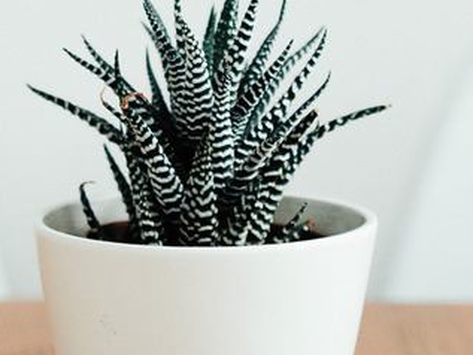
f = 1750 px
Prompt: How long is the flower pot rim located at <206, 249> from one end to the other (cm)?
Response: ~11.7 centimetres.

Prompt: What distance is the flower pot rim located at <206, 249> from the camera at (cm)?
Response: ~57.5 centimetres.

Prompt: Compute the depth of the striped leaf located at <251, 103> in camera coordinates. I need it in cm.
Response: ~61.8 centimetres.

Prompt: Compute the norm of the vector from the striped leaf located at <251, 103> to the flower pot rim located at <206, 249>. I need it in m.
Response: ~0.069 metres.

